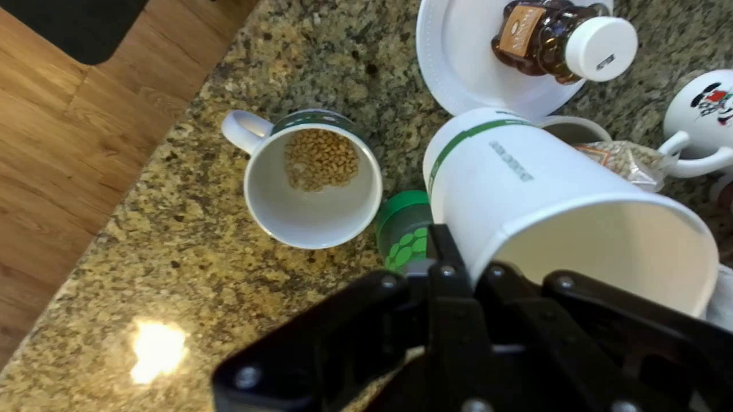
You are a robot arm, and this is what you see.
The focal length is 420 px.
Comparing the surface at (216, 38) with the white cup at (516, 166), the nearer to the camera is the white cup at (516, 166).
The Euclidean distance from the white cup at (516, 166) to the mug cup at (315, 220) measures twenty-nine centimetres.
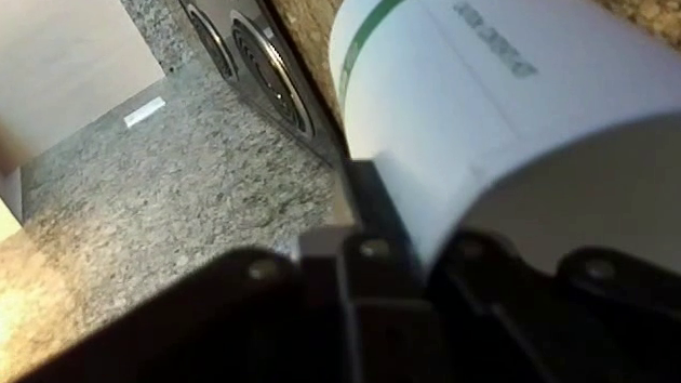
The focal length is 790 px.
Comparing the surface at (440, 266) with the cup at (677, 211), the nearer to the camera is the surface at (440, 266).
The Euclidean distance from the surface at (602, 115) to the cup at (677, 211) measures seven centimetres.
